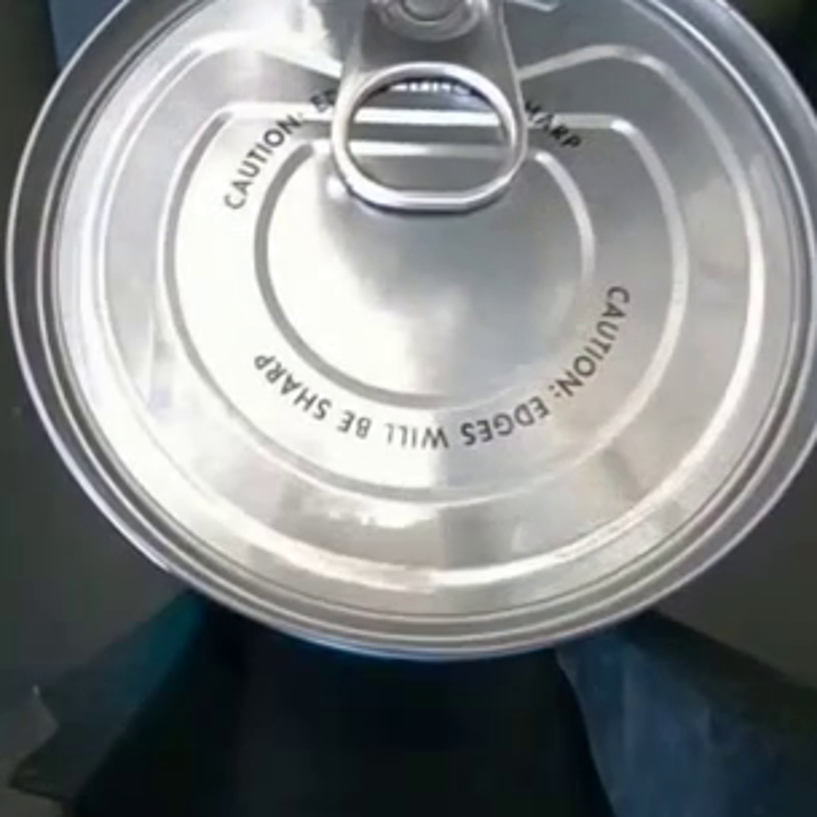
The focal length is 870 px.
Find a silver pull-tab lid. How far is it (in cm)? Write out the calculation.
Position in the image: (435, 36)
Edge pixels: (338, 95), (521, 95)
Span in pixels = 521 - 338 = 183 px
Actual span: about 1.7 cm
Distance = focal length * actual span / span in pixels = 870 * 1.7 / 183 = 8.1 cm
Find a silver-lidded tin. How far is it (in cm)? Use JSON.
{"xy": [435, 245], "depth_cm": 8.1}
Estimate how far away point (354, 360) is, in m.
0.080
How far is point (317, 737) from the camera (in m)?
0.104
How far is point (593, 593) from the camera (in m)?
0.077
